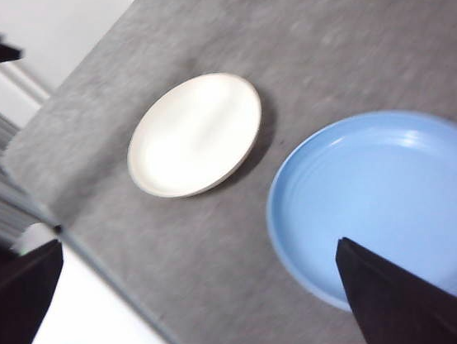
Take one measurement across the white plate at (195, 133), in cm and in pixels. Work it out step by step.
True size ≈ 19.9 cm
Edge pixels: (142, 189), (248, 83)
Size in pixels = √((248 - 142)² + (189 - 83)²) = 150 px
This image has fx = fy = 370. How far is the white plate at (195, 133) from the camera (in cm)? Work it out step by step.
Distance from the camera = focal length × true size / size in pixels = 370 × 19.9 / 150 = 49.1 cm
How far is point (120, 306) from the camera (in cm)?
44.2
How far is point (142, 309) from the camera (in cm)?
42.5
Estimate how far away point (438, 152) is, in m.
0.350
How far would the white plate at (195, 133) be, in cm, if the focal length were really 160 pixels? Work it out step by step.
Distance from the camera = focal length × true size / size in pixels = 160 × 19.9 / 150 = 21.2 cm
